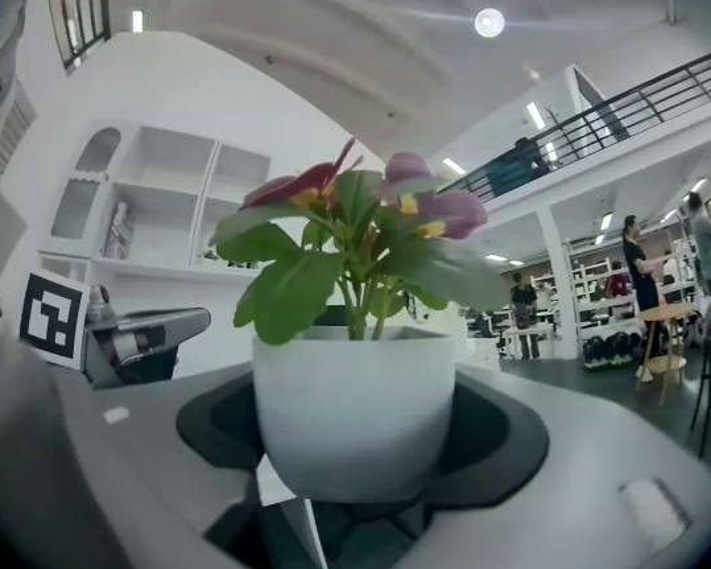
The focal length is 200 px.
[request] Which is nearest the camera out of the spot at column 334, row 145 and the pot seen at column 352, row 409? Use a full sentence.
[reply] Between the spot at column 334, row 145 and the pot seen at column 352, row 409, the one that comes first in depth is the pot seen at column 352, row 409.
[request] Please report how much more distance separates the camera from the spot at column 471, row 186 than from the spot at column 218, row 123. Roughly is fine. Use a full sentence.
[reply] Subtracting the depth of the spot at column 218, row 123 from that of the spot at column 471, row 186 gives 254 centimetres.
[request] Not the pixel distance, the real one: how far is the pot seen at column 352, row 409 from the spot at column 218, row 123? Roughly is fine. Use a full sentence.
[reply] From the pot seen at column 352, row 409 to the spot at column 218, row 123 it is 164 centimetres.
